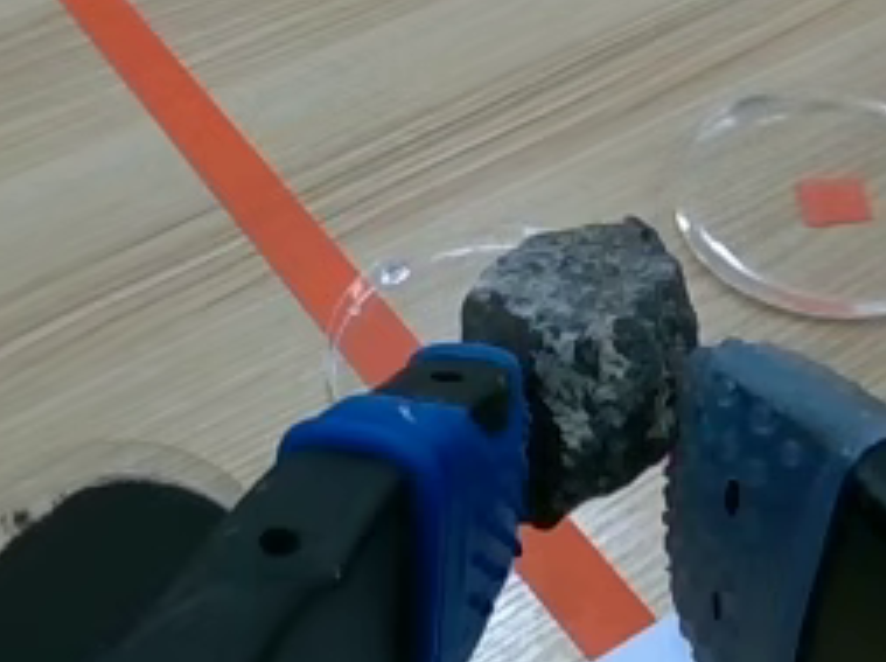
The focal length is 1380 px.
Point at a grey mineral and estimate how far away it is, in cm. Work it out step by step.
Location: (579, 352)
Endpoints: (548, 232), (635, 480)
Size in the image = √((635 - 548)² + (480 - 232)²) = 263 px
True size ≈ 3.2 cm
Depth = focal length · true size / size in the image = 1380 · 3.2 / 263 = 16.8 cm
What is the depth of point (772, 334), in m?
0.381
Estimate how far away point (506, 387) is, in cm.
14.1
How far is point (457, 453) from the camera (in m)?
0.125
